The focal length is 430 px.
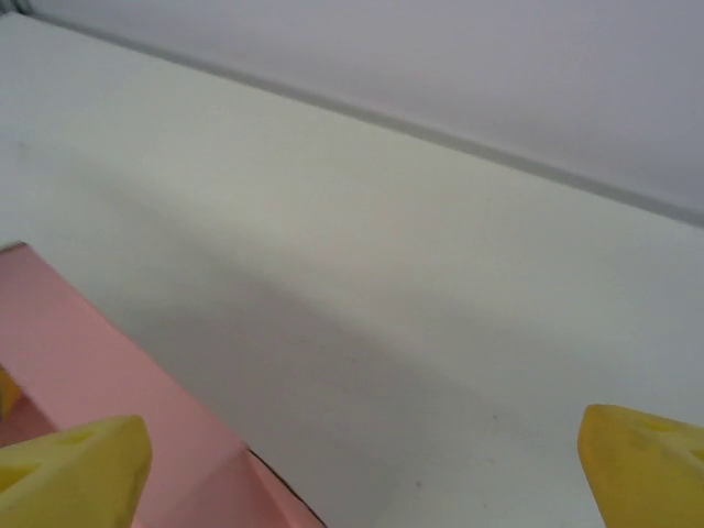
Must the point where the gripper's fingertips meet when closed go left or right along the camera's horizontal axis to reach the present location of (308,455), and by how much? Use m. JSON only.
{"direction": "left", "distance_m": 0.032}

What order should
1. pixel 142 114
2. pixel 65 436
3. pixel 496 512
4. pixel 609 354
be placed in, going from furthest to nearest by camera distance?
pixel 142 114 → pixel 609 354 → pixel 496 512 → pixel 65 436

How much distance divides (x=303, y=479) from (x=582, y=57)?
1.277ft

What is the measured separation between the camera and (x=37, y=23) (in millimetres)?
563

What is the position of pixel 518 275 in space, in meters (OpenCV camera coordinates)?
(0.145, 0.010, 0.377)

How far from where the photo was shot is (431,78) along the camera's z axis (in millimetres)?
431

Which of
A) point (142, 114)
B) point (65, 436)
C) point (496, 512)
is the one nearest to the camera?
point (65, 436)

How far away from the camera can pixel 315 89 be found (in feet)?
1.657

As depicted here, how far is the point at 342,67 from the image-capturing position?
467mm

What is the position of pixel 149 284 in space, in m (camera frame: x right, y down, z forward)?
(-0.170, 0.017, 0.353)

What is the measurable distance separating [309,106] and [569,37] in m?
0.269

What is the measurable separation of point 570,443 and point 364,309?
6.99 inches

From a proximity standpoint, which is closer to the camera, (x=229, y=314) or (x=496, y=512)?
(x=496, y=512)

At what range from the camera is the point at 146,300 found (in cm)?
34.5

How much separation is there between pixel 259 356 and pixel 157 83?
37.2 centimetres

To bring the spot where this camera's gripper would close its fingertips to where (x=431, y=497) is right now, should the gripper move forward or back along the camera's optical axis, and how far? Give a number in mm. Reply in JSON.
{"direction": "forward", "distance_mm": 185}

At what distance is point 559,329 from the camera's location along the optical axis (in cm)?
35.1

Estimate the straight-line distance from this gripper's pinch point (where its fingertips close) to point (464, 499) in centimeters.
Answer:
23.1

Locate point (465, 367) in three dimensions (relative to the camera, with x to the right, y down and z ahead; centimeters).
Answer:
(8.5, 8.0, 32.9)

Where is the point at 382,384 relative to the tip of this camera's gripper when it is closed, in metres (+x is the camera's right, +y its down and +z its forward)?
(0.020, 0.054, 0.225)

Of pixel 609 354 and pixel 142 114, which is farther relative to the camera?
pixel 142 114

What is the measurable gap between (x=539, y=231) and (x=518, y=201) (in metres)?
0.039

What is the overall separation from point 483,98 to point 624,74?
4.71 inches

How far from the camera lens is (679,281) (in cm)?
38.3

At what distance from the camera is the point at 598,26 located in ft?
1.081

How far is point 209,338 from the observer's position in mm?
331

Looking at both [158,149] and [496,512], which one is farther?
[158,149]
